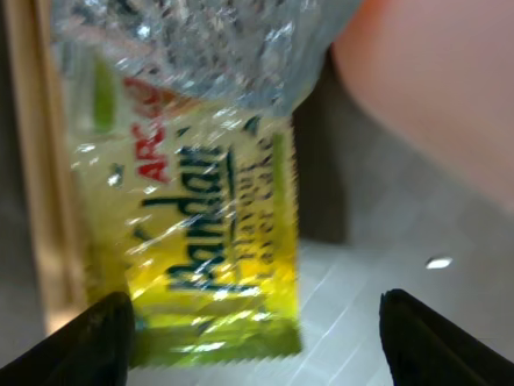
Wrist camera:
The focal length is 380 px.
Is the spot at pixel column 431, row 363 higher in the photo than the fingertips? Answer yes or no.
No.
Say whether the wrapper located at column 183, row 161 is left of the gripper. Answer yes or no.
yes
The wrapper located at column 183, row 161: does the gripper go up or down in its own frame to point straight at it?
Up.
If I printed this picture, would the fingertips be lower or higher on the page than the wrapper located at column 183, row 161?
Lower.
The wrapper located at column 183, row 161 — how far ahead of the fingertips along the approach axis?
Approx. 0.5 in.
